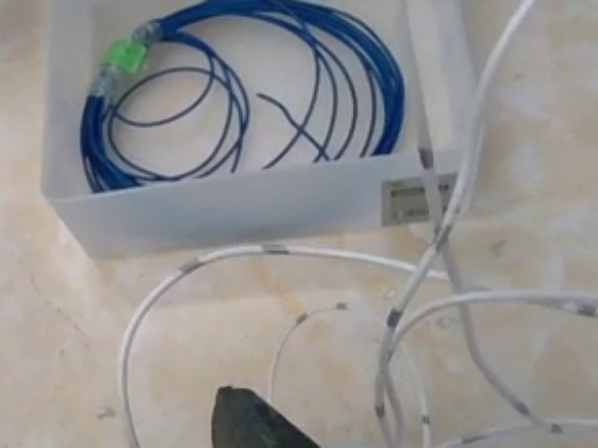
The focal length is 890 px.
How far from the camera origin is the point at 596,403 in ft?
1.167

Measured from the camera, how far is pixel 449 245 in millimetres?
387

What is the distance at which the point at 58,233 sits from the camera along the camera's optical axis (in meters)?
0.408

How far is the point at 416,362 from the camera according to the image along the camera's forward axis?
14.49 inches

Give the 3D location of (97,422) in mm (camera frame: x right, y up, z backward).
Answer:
(-85, -84, -366)

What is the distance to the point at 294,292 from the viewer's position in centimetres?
38.5

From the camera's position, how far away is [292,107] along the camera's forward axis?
0.419 metres

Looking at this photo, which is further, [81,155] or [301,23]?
[301,23]

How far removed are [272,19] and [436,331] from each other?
0.167 meters

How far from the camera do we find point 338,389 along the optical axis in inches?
14.39

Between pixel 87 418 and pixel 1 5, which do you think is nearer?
pixel 87 418

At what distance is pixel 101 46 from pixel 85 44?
1.1cm

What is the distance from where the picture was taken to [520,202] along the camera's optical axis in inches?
15.54

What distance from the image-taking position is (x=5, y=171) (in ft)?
1.401

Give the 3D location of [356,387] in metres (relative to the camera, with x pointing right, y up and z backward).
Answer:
(0.022, -0.066, -0.365)

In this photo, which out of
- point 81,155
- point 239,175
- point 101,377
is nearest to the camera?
point 239,175

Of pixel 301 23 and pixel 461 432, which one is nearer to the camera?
pixel 461 432

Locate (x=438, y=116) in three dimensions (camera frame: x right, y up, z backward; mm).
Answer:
(58, 46, -411)

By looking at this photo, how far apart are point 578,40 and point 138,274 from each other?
218 mm

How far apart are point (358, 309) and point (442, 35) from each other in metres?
0.134

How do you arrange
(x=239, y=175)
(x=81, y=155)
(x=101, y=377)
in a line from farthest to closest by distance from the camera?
(x=81, y=155) → (x=101, y=377) → (x=239, y=175)

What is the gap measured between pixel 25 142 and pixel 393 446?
0.229 meters

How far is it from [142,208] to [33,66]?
0.143 metres
